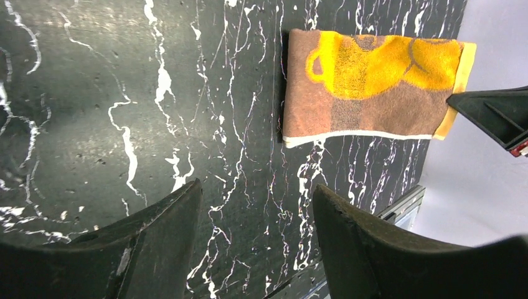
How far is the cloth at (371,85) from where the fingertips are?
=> It's 0.253 metres.
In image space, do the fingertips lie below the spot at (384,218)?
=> No.
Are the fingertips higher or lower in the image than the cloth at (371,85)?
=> In the image, the fingertips appear lower than the cloth at (371,85).
